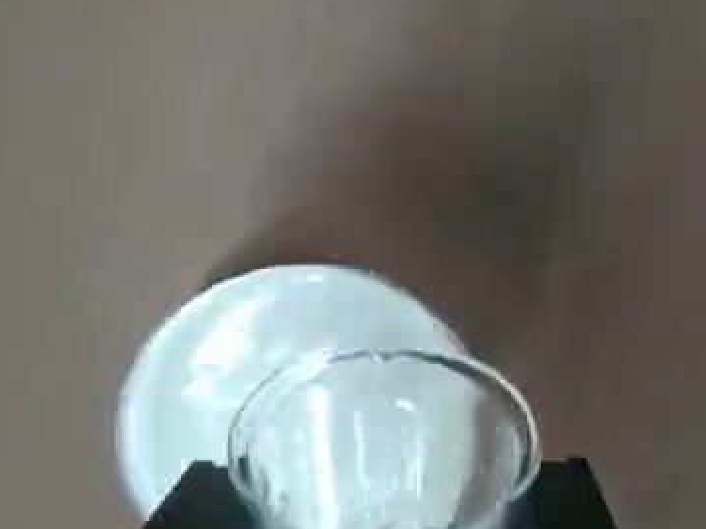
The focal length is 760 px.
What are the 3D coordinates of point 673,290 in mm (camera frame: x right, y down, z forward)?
(127, 10, 289)

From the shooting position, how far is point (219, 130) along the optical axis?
0.913ft

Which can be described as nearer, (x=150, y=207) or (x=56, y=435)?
(x=150, y=207)

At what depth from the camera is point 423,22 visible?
269 millimetres

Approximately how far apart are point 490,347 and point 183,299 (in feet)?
0.387

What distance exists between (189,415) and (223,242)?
0.063 metres

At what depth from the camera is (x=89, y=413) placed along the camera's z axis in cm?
30.3

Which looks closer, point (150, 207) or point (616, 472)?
point (150, 207)

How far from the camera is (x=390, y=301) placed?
9.68 inches

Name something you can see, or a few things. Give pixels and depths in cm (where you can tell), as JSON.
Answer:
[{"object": "white bowl", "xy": [207, 374], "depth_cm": 26.3}, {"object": "measuring cup", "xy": [378, 524]}]

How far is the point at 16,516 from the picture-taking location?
314 millimetres

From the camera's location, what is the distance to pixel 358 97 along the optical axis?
27.5 centimetres

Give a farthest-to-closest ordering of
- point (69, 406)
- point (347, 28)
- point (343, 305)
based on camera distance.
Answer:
point (69, 406)
point (347, 28)
point (343, 305)

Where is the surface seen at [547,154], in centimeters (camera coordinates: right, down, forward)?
(7.3, -4.1, 27.8)

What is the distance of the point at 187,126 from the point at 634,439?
214mm

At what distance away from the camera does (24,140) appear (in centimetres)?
28.0

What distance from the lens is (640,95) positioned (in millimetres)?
272

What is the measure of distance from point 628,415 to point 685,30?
0.153 meters
